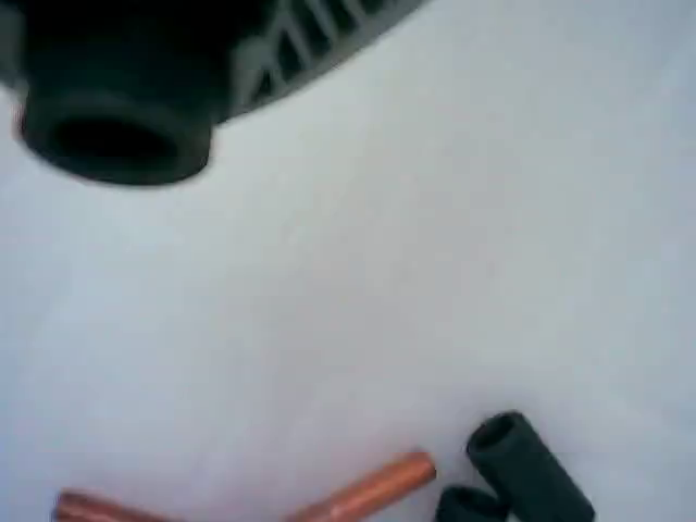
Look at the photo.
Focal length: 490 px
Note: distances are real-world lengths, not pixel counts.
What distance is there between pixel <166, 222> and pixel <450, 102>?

0.189 metres.

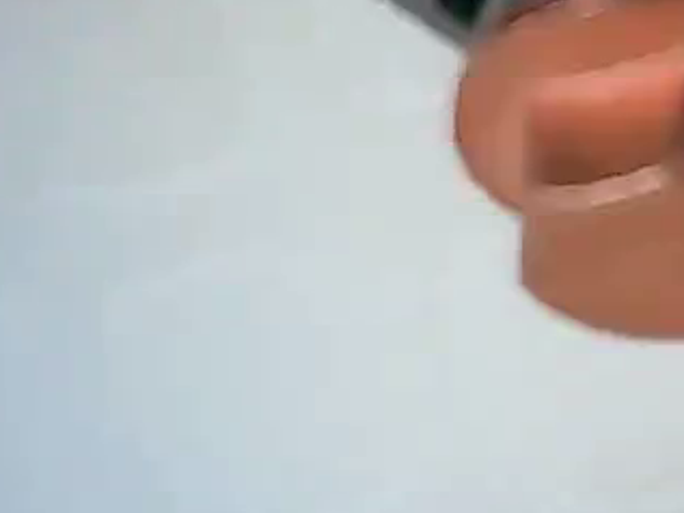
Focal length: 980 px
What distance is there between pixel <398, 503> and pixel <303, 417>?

0.035 metres.

